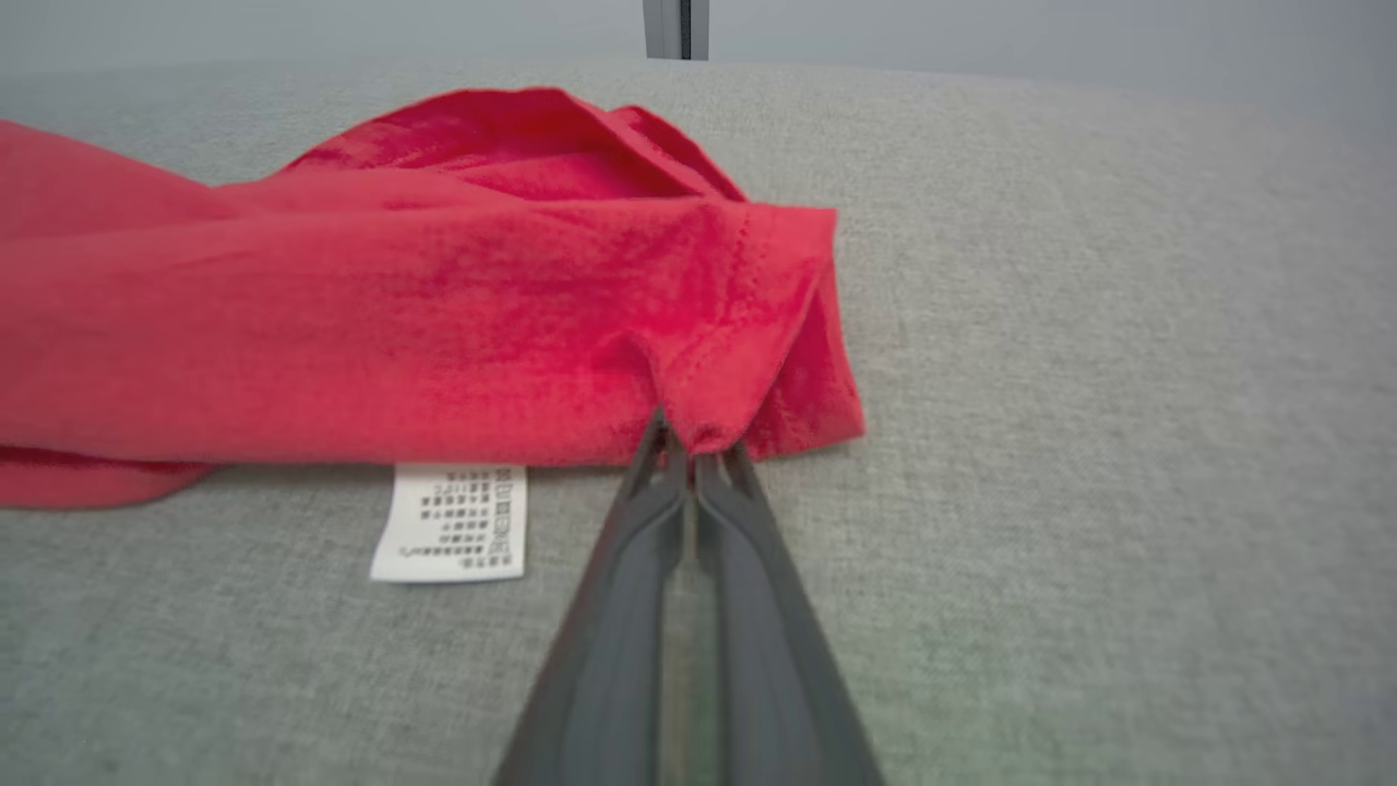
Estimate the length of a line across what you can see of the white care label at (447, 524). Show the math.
True size ≈ 2.7 cm
Endpoints: (385, 524), (527, 524)
Size in pixels = 527 - 385 = 142 px
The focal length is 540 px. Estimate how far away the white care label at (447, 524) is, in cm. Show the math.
Depth = focal length × true size / size in pixels = 540 × 2.7 / 142 = 10.3 cm
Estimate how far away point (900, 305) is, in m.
0.142
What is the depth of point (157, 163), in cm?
20.1
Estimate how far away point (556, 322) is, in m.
0.105
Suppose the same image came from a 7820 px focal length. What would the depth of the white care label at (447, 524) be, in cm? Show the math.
Depth = focal length × true size / size in pixels = 7820 × 2.7 / 142 = 148.7 cm
